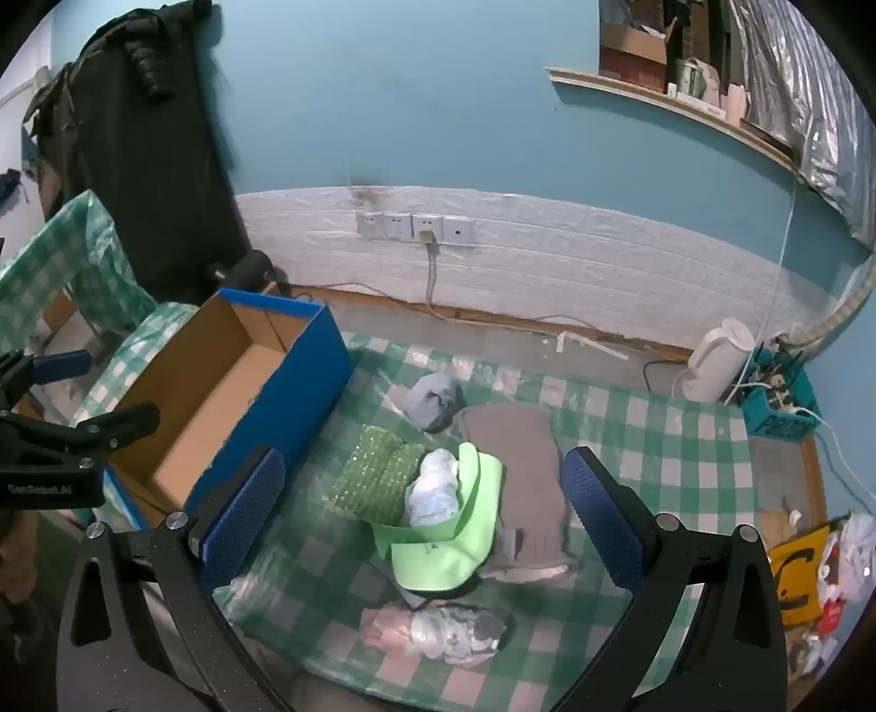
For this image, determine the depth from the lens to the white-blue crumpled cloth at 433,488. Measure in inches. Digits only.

11.7

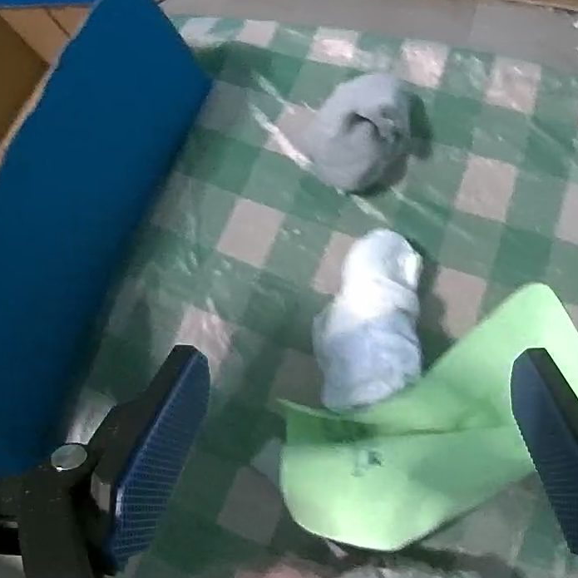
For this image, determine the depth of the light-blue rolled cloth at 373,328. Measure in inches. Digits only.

8.8

